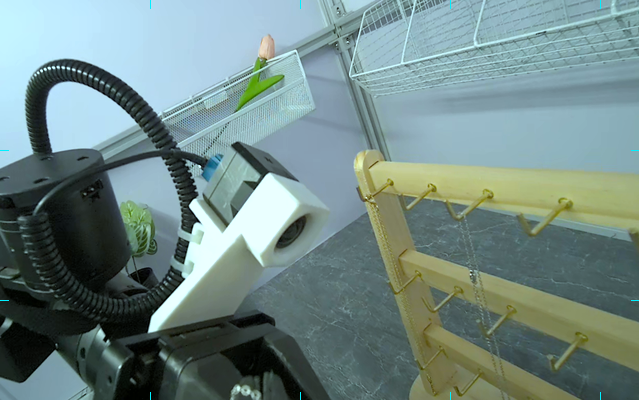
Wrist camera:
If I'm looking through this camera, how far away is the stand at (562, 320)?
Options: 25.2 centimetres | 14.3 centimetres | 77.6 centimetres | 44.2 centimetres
25.2 centimetres

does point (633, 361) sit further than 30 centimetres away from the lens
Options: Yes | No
No

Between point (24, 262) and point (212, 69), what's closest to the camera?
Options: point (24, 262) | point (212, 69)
point (24, 262)

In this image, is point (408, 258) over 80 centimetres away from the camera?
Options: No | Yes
No

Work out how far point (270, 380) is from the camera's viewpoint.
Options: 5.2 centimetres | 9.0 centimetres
9.0 centimetres

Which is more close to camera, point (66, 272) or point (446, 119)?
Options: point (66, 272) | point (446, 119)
point (66, 272)

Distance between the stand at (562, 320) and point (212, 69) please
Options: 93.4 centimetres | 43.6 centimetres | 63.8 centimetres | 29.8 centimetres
63.8 centimetres

